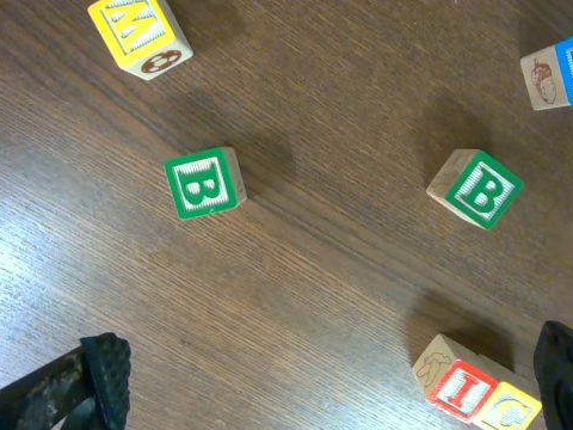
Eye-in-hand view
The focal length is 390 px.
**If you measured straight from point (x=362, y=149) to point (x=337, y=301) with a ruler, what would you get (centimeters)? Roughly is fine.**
9

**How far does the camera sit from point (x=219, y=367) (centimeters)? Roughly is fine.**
24

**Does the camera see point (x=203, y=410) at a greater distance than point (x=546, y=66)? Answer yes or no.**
yes

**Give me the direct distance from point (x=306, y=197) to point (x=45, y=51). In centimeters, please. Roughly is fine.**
16

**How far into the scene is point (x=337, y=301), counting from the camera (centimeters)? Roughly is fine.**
23

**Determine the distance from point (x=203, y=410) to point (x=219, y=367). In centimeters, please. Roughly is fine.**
3

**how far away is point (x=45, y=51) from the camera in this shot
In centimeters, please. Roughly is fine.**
22

